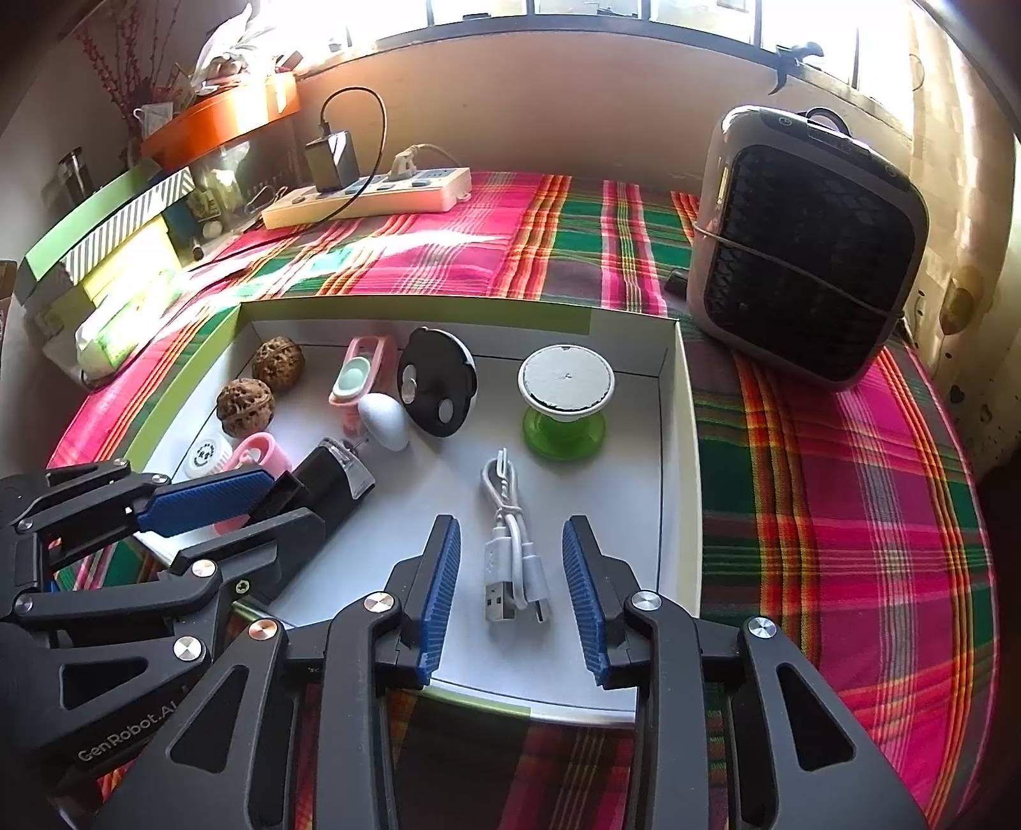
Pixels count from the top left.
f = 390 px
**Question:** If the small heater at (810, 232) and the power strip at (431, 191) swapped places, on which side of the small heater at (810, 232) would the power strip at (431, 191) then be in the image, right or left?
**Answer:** Right

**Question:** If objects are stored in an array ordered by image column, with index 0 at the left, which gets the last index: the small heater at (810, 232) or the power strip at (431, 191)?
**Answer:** The small heater

